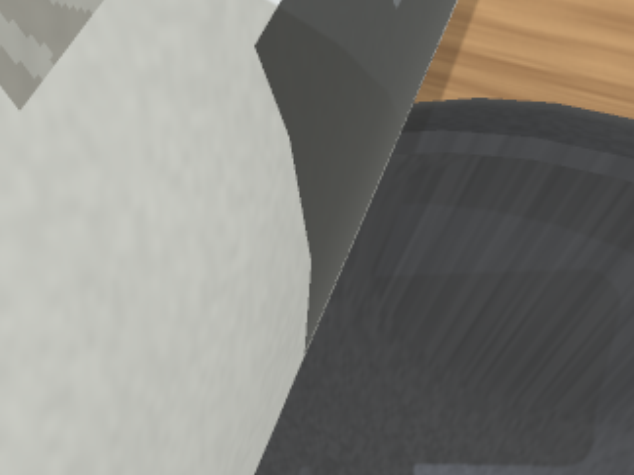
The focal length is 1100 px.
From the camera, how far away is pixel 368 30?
0.045 meters

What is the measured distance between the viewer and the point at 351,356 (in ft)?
0.613

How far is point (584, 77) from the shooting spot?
0.461 ft

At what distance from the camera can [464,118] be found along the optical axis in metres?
0.116

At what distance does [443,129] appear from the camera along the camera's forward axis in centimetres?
11.4

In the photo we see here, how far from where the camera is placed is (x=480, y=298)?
172mm

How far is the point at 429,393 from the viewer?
0.627 feet
